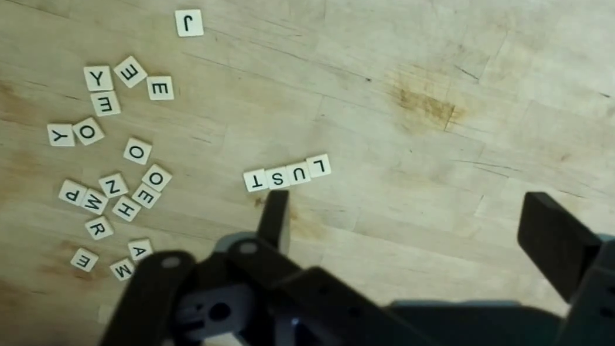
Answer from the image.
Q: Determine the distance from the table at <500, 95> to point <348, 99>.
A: Looks like 12.7 cm.
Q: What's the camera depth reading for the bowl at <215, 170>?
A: I can't see the bowl here.
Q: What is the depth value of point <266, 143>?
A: I'd say 36.5 cm.
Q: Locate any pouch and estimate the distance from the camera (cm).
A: No pouch in view, so I can't say.
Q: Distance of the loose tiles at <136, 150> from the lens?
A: It's about 36.0 cm away.
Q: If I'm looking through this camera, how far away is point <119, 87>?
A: About 34.3 cm.
